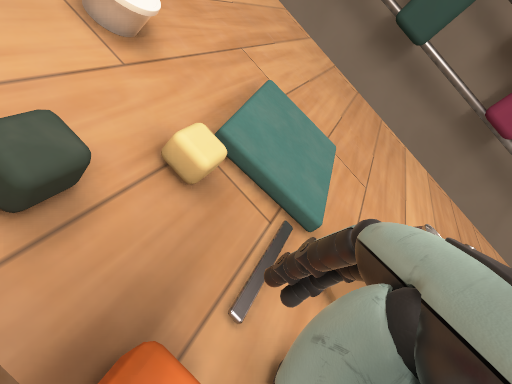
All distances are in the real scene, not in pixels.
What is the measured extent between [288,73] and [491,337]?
0.87 metres

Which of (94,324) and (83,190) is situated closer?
(94,324)

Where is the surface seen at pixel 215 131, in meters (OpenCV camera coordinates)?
(-0.058, -0.087, 0.482)

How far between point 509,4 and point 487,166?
0.83 m

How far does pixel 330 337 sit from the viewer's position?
0.07 meters

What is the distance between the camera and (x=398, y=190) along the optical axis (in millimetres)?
925

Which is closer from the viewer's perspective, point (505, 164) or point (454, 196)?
point (505, 164)

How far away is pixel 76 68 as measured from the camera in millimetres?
368

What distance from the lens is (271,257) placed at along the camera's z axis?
396 millimetres

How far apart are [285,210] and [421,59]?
178.8 cm

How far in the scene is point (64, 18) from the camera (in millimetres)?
401

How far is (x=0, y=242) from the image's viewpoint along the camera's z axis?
9.01 inches

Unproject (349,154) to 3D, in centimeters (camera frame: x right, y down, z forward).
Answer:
(22.9, -9.2, 81.9)

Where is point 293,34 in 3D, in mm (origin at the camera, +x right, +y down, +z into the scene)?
(126, -530, 1126)

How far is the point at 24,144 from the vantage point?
0.23 meters

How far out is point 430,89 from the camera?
188.9cm

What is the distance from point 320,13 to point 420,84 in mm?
703

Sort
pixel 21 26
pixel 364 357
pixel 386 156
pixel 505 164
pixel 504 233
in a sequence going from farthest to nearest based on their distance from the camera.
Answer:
1. pixel 504 233
2. pixel 505 164
3. pixel 386 156
4. pixel 21 26
5. pixel 364 357

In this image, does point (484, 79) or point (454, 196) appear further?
point (454, 196)

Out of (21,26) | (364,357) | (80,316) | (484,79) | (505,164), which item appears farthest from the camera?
(505,164)

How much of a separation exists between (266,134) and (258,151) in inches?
2.24

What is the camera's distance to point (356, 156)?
2.778 ft
